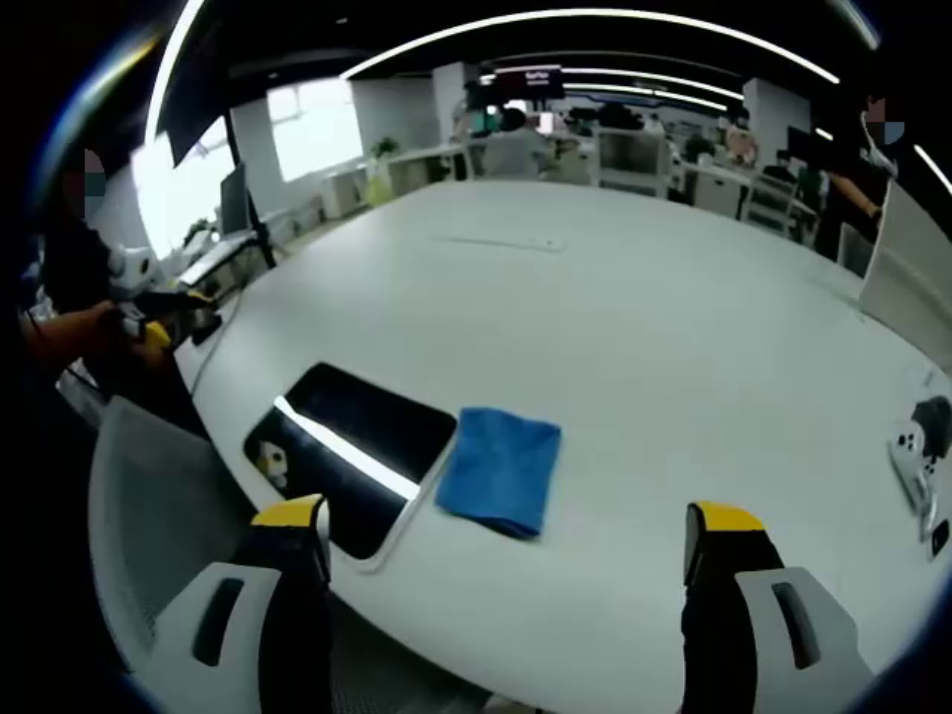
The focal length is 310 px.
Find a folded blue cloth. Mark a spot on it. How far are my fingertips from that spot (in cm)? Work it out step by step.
Where the fingertips would meet: pixel (516, 491), depth ≈ 12.8 cm
Folded blue cloth: pixel (502, 469), depth ≈ 23.4 cm
Ahead = object depth - fingertip depth = 23.4 - 12.8 = 10.6 cm
Right of the fingertips ≈ -0.2 cm
Down from the fingertips ≈ 2.7 cm
Straight-line distance = √(ahead² + right² + down²) = √(10.6² + (-0.2)² + 2.7²) = 10.9 cm
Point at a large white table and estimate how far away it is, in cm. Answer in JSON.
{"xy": [640, 313], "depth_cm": 37.9}
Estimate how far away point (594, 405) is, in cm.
28.1
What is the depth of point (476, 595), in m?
0.170
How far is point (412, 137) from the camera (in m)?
4.566
